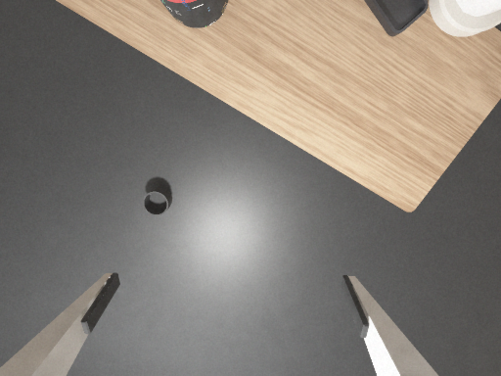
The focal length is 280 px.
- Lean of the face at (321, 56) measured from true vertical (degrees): 90
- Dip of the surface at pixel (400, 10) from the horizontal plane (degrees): 0
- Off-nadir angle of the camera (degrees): 14
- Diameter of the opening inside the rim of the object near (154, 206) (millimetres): 29
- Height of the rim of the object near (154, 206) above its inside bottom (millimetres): 19
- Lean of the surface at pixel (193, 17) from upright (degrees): 0
